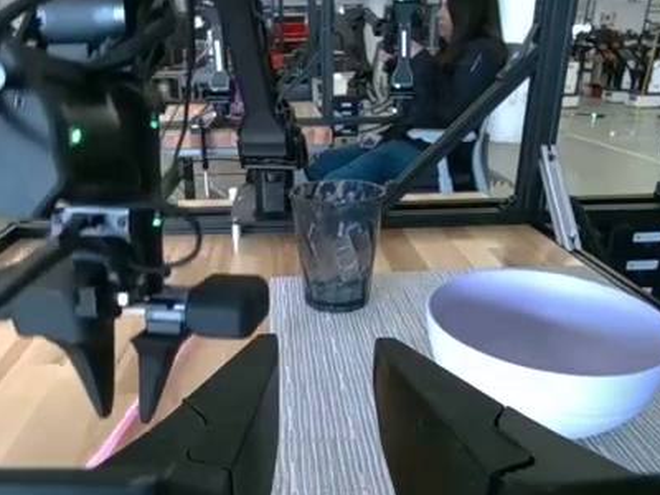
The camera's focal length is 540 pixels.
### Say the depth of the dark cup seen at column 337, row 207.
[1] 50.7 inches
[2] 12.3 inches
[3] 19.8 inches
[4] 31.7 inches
3

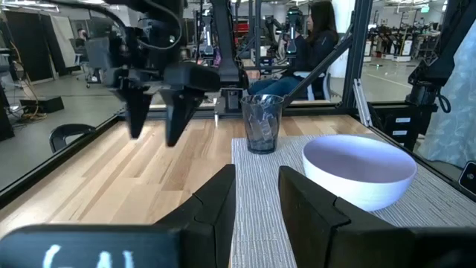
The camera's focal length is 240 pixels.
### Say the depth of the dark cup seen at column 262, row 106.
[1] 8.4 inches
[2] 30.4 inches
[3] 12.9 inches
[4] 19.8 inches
4

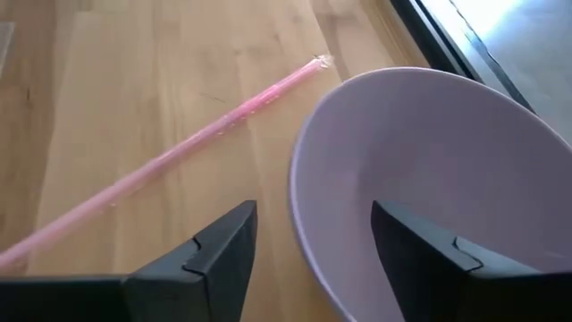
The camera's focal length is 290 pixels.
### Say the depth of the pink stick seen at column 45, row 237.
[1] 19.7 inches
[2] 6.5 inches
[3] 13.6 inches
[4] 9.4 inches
2

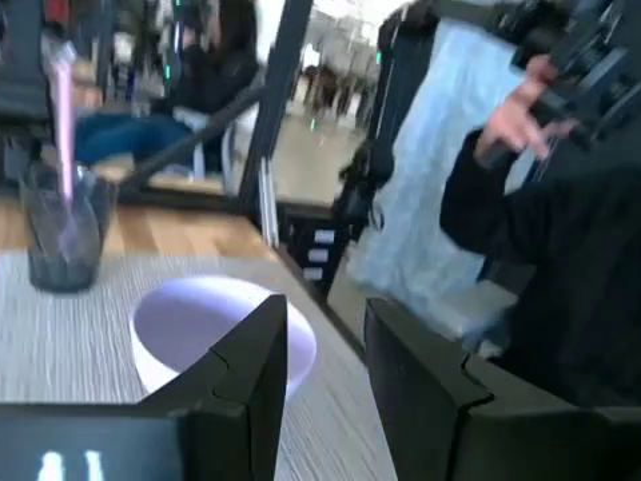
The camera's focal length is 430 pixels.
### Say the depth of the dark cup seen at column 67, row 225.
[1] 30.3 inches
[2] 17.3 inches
2

